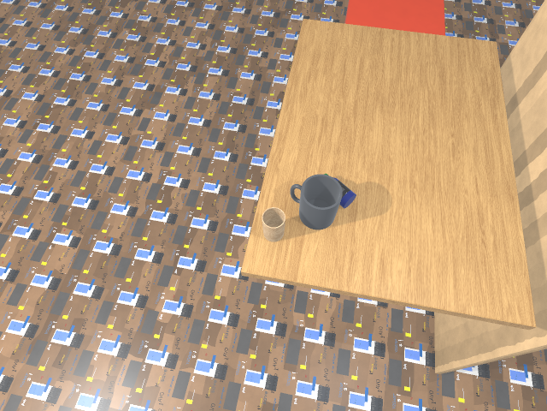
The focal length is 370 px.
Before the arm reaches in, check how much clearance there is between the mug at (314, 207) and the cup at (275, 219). 4.5 cm
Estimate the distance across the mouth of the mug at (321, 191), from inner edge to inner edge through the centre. 8.0 cm
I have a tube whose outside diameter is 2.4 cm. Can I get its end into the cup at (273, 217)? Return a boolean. true
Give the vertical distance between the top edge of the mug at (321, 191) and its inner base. 10.1 cm
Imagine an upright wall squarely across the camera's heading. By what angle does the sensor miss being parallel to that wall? 61°
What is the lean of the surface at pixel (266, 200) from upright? 90°
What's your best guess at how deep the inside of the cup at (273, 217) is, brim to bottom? 7.5 cm
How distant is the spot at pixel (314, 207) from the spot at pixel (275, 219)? 11.5 cm
